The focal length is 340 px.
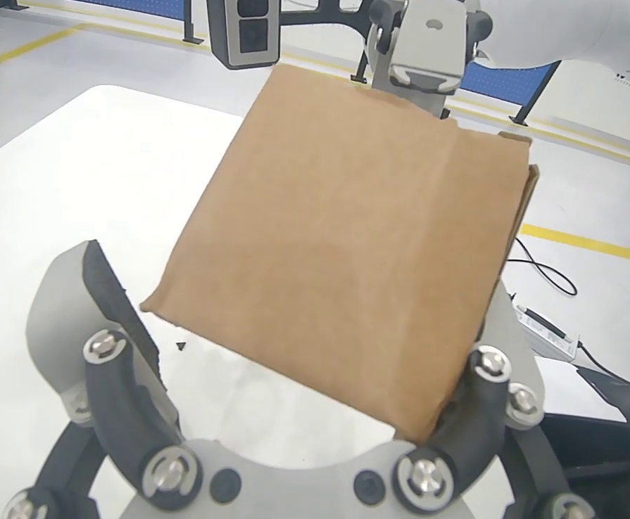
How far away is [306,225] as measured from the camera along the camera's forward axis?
96 millimetres

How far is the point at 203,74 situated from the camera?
2216 mm

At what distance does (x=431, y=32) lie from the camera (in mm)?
117

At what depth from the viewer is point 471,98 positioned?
285.1 centimetres

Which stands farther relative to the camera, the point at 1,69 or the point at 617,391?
the point at 1,69

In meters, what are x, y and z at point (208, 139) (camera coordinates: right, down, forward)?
(-0.158, -0.178, 0.486)

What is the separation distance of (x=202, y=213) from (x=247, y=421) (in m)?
0.191

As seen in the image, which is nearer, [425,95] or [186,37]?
[425,95]

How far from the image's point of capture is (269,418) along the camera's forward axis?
245 millimetres

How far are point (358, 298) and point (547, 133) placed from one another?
11.721 ft

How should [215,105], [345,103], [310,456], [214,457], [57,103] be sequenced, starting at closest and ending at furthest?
[214,457]
[345,103]
[310,456]
[57,103]
[215,105]

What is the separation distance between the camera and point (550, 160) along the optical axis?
2.459 meters

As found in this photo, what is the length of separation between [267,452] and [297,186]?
0.663ft

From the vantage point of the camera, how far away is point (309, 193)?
9.9cm

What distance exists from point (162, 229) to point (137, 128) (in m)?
0.217

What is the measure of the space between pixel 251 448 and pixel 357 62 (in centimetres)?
306.9

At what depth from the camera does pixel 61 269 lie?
86 mm

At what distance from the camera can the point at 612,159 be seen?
277.6 centimetres

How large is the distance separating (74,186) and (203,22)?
2.890 m

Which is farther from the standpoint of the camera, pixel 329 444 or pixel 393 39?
pixel 329 444

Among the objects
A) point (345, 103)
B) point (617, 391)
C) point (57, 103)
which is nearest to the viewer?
point (345, 103)

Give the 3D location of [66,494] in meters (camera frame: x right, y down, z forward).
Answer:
(-0.051, 0.048, 0.064)

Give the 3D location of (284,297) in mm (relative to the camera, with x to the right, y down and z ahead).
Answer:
(-8, 10, 91)
